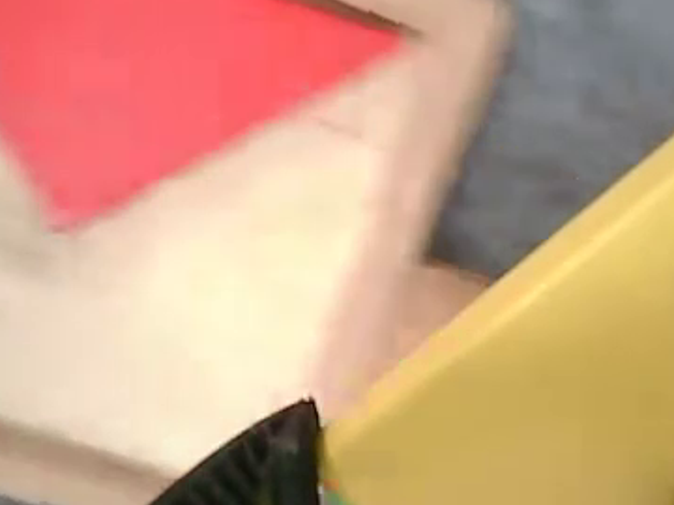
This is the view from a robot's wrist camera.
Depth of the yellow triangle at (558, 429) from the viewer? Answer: 111 millimetres
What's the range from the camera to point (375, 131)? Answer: 147 millimetres
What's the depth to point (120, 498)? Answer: 170 millimetres
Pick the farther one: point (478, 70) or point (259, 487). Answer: point (478, 70)
